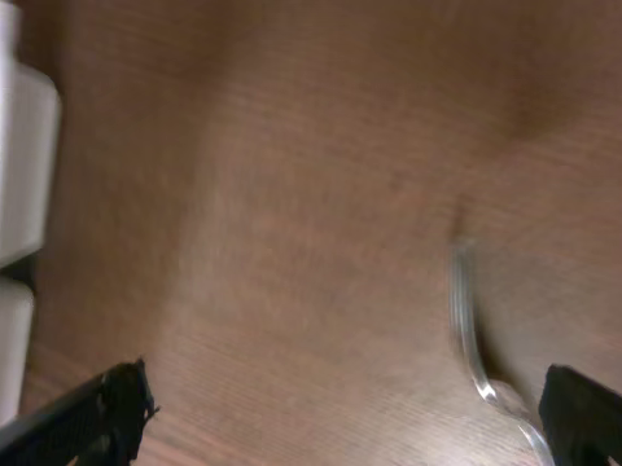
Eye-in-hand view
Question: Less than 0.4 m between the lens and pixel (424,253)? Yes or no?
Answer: Yes

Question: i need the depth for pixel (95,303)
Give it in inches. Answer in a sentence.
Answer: The distance between the lens and pixel (95,303) is 8.7 in.

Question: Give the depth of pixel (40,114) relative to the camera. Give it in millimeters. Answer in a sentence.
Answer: Measured from the camera, pixel (40,114) is 193 mm away.

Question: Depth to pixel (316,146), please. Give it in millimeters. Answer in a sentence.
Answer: Relative to the camera, pixel (316,146) sits at a depth of 176 mm.

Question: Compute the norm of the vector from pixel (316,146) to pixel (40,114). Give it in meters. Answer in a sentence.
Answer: The distance from pixel (316,146) to pixel (40,114) is 0.124 m.

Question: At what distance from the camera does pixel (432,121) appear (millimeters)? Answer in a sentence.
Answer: Seen from the camera, pixel (432,121) lies at a depth of 161 mm.

